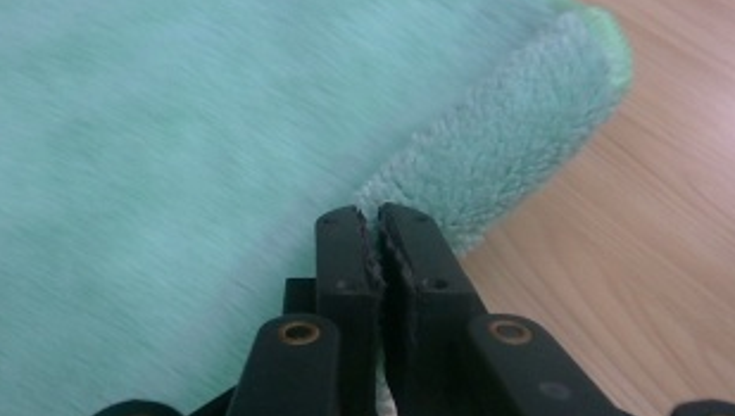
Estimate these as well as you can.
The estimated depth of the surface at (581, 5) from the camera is 9in.
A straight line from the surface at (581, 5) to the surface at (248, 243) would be 7in long.
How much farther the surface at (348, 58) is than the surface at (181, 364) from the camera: 2in.
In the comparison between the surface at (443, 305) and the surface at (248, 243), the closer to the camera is the surface at (443, 305).
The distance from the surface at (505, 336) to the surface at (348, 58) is 6in.
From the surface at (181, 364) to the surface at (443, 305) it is 4in.
